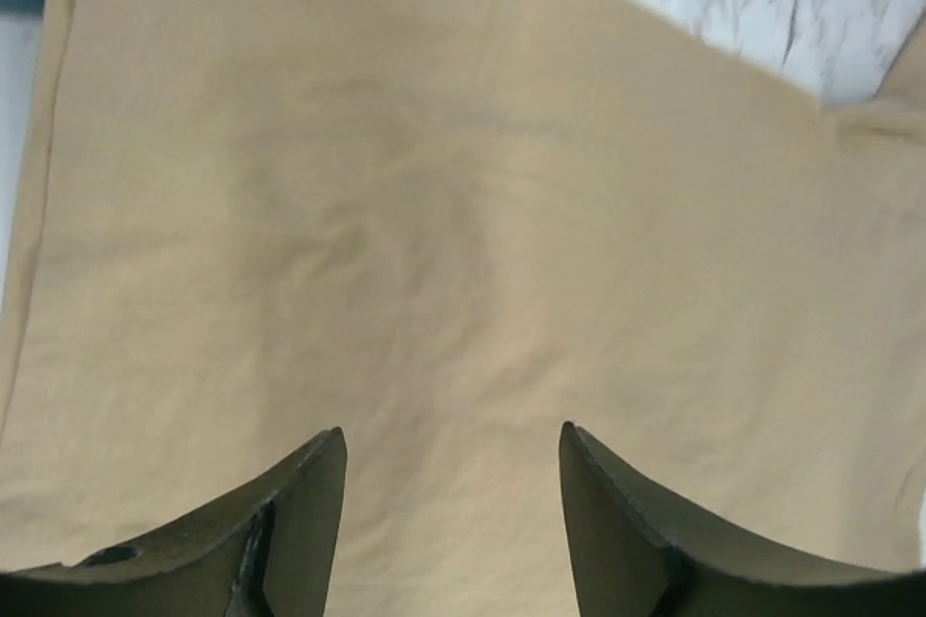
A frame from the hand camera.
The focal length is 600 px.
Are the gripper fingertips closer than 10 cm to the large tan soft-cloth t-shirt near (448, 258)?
no
